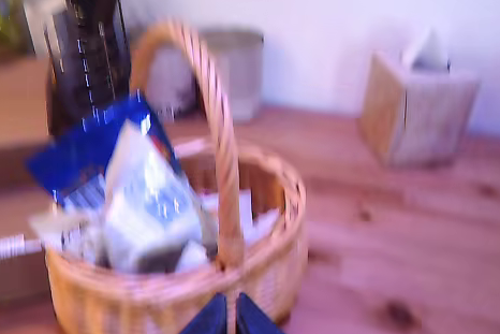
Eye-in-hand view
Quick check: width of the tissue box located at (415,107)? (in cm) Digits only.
13.8
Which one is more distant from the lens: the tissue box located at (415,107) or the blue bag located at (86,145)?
tissue box
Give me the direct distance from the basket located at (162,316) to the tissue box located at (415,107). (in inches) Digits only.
17.1
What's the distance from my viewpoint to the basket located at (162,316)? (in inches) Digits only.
13.0
